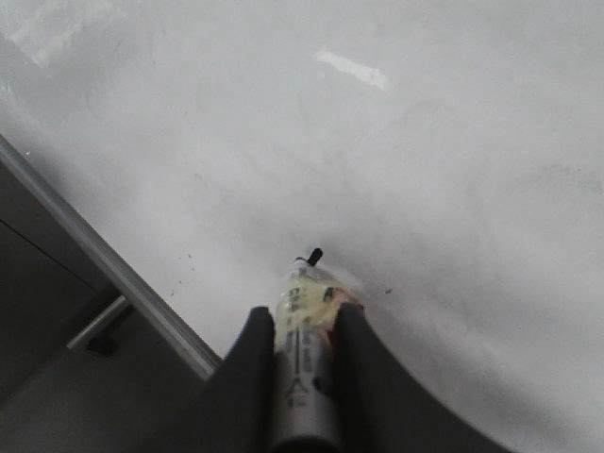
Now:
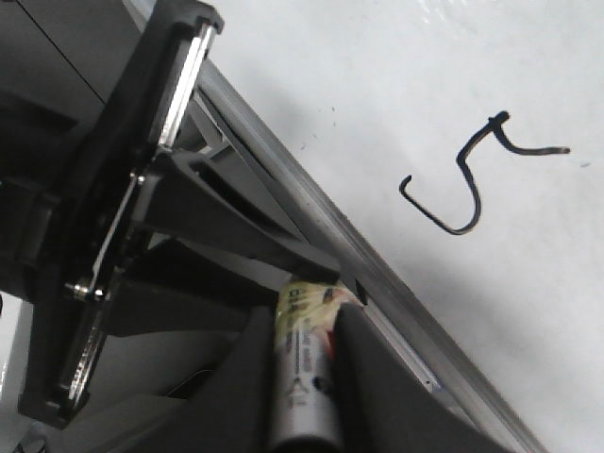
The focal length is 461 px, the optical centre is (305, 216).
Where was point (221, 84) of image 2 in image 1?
[96, 240]
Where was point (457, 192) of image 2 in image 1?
hidden
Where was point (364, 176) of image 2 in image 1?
[227, 316]
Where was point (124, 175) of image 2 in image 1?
out of view
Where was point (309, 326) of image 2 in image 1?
moved
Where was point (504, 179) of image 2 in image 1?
hidden
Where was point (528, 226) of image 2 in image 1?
hidden
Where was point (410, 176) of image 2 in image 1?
hidden
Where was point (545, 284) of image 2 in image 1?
hidden
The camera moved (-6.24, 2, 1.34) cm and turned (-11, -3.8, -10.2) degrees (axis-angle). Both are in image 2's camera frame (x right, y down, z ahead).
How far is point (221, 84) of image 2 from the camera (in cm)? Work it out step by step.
Same point in image 1: (96, 240)
Lens distortion: small
With the camera's turn undone = (96, 240) rotated by (11, 3.8, 10.2) degrees = (136, 118)
Shift in x = 136 − 221 = -85 px
Pixels from centre = 136 − 305 = -169 px
Depth = (focal length × move right − pixels from centre × move ahead) ÷ shift = (461 × (-6.24) − (-169) × 1.34) ÷ (-85) = (-2876.64 − (-226.46)) ÷ (-85) = -2650.18 ÷ (-85) = 31.2 cm
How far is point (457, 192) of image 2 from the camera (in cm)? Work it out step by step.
Same point in image 1: hidden, so can't triangulate
Depth by eye ≈ 21.4 cm
